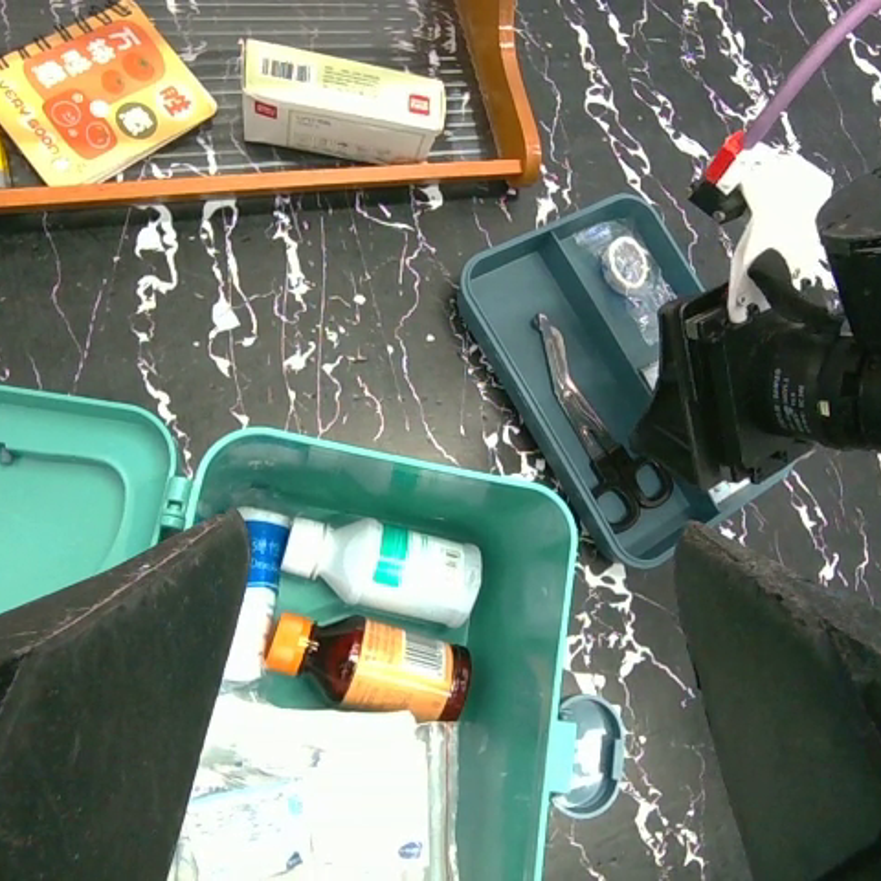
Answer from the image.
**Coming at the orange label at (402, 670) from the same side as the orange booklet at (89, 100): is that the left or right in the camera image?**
left

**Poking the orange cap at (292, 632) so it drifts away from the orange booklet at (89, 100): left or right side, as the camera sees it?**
left

